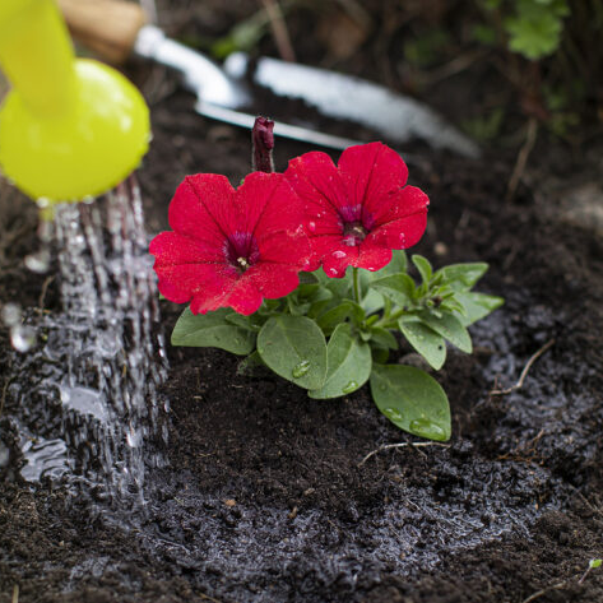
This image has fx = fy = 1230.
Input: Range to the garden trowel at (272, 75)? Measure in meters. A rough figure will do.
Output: 0.75
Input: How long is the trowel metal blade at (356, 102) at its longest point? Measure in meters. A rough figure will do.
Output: 0.16
